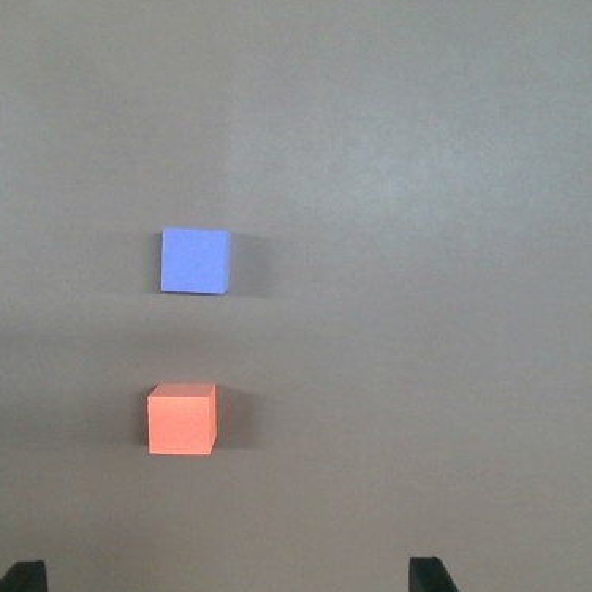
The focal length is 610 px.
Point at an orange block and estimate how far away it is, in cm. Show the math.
Position in the image: (179, 407)
Opposite edges: (149, 419), (216, 419)
Apparent size = 216 − 149 = 67 px
Actual size ≈ 6.7 cm
Depth = focal length × actual size ÷ apparent size = 610 × 6.7 ÷ 67 = 61.0 cm
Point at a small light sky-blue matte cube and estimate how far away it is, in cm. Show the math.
Position in the image: (193, 255)
Opposite edges: (162, 261), (228, 261)
Apparent size = 228 − 162 = 66 px
Actual size ≈ 6.4 cm
Depth = focal length × actual size ÷ apparent size = 610 × 6.4 ÷ 66 = 59.2 cm
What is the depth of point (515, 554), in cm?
69.1
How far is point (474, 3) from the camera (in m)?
0.59
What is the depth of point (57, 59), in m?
0.62
